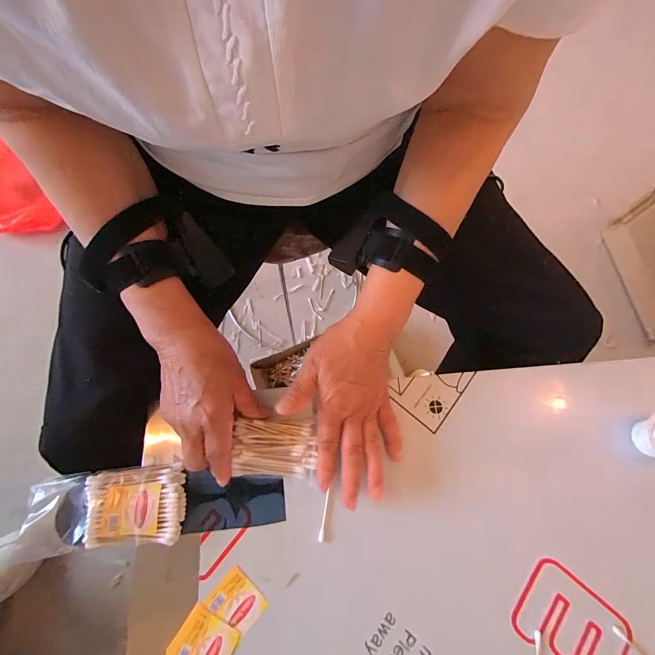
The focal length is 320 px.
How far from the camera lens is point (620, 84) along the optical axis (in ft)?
4.406

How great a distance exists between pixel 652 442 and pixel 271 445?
0.364 m

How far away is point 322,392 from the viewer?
0.942 ft

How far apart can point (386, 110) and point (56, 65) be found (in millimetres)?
174

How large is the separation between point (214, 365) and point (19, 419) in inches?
36.39

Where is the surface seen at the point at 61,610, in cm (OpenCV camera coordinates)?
(-50.6, 53.8, 61.4)

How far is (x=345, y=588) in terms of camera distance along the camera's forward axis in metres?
0.285

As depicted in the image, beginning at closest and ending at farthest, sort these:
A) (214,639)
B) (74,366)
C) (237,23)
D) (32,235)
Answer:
(237,23), (214,639), (74,366), (32,235)

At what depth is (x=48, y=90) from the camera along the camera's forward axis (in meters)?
0.168

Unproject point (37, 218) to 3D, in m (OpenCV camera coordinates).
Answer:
(-0.763, -0.287, 0.848)

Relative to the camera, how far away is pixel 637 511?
0.323 meters

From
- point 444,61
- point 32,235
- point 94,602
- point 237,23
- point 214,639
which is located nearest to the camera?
point 237,23

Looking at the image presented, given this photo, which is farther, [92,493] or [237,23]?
[92,493]

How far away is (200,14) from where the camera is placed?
14.4 cm

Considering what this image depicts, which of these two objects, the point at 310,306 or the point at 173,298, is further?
the point at 310,306

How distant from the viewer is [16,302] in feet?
2.872

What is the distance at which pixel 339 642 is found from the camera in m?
0.271

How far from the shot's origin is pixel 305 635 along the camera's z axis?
0.271 meters

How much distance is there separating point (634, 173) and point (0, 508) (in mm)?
2250

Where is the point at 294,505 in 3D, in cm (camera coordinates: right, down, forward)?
(-3.1, 16.8, 30.4)

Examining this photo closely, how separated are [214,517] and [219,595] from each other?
6.1cm

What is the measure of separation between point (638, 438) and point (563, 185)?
152.2 cm

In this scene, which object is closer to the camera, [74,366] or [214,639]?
[214,639]
